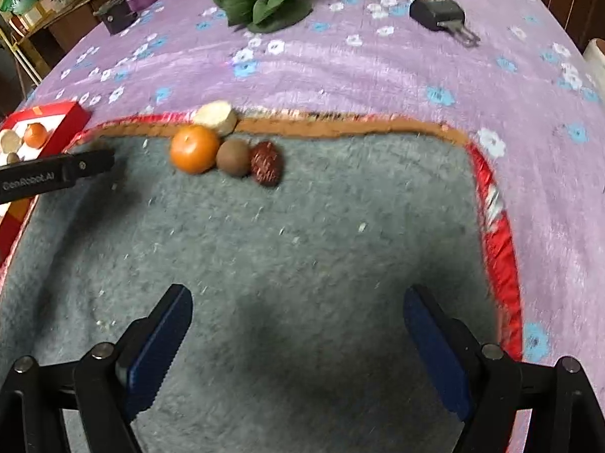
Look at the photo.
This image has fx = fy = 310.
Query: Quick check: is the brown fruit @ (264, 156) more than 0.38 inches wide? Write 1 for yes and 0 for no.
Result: 1
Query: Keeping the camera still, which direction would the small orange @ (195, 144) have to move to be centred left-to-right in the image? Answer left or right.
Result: right
